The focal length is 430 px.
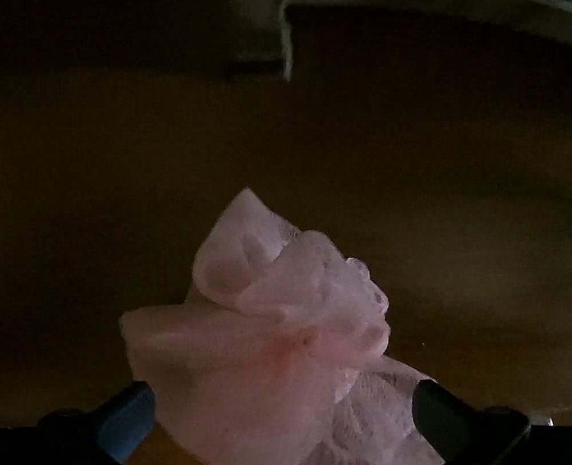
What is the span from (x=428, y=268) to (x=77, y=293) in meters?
0.204

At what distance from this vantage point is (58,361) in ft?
0.759

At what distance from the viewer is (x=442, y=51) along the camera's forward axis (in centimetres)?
22.9

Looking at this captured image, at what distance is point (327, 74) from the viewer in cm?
22.9

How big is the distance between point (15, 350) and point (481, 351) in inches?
11.66

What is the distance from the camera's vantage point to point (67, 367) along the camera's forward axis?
0.759 feet

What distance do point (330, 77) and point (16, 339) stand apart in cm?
25.3

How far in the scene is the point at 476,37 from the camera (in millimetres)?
228

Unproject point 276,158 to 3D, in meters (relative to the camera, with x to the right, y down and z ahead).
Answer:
(-0.005, -0.041, 0.231)

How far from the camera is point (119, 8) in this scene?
23.0cm

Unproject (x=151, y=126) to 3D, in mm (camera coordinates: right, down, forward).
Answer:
(-76, -62, 231)

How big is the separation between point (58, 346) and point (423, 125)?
255mm

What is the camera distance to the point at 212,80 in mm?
230

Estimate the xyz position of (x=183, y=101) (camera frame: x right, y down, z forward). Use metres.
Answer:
(-0.058, -0.076, 0.231)

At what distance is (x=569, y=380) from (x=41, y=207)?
14.15 inches

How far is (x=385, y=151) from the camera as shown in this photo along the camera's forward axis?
0.230 m

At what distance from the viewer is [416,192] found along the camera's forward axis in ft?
0.752

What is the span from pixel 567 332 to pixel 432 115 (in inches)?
6.38
